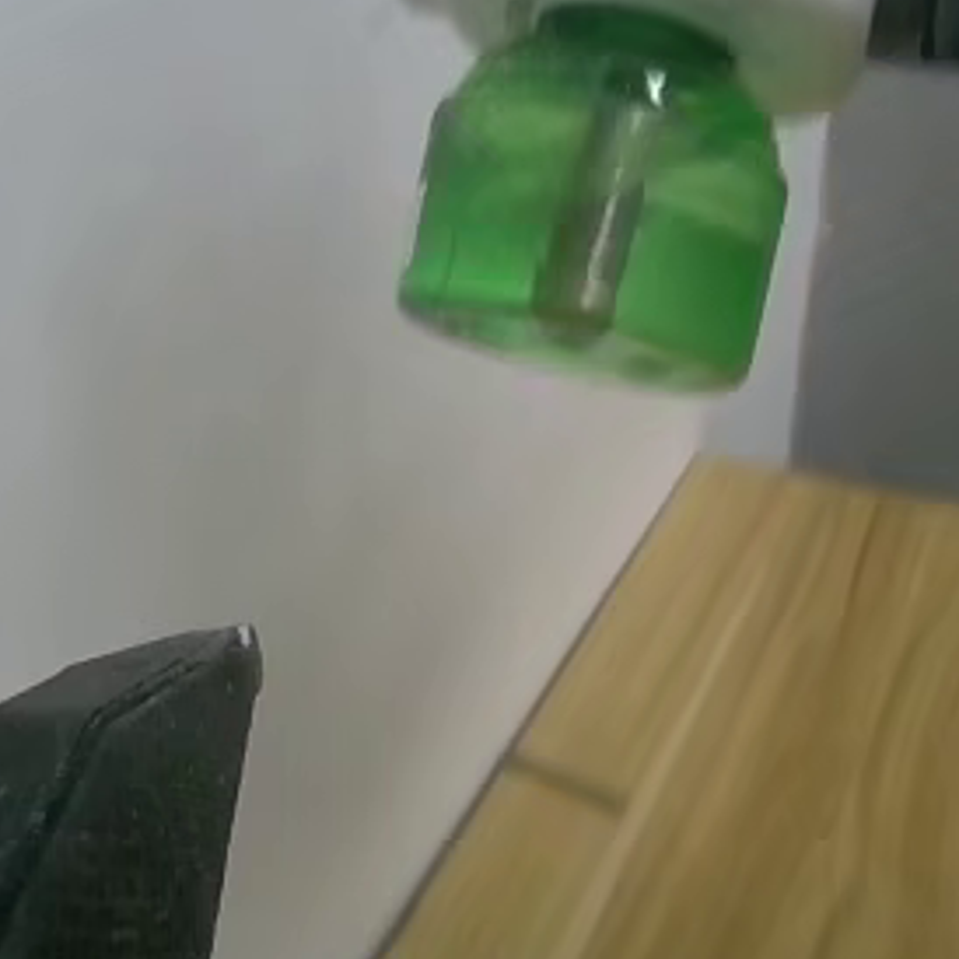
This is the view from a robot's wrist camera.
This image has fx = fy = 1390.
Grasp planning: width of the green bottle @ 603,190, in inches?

It's about 1.4 inches across.

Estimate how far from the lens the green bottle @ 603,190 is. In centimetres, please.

Somewhere near 13.0 centimetres.

